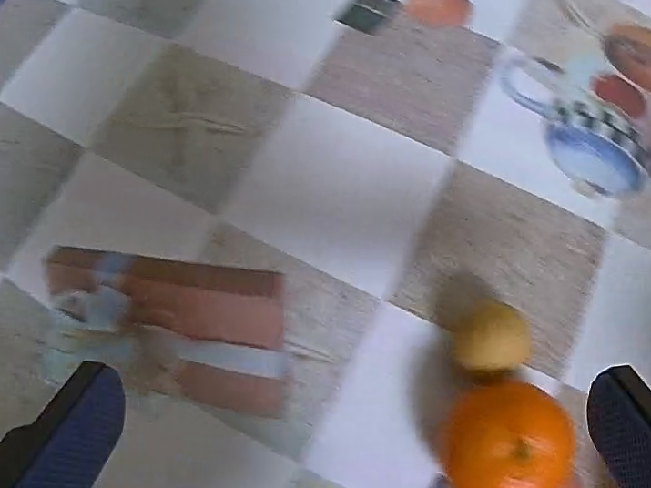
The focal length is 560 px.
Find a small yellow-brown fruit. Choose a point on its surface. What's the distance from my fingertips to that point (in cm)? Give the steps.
Where the fingertips would meet: pixel (349, 347), depth ≈ 13.1 cm
Small yellow-brown fruit: pixel (490, 340), depth ≈ 16.0 cm
Forward = object depth − fingertip depth = 16.0 − 13.1 = 2.9 cm
Right of the fingertips ≈ 4.2 cm
Down from the fingertips ≈ 0.6 cm
Distance = √(forward² + right² + down²) = √(2.9² + 4.2² + 0.6²) = 5.1 cm
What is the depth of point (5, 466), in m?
0.067
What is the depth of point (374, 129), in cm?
21.4
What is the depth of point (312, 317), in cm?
18.4
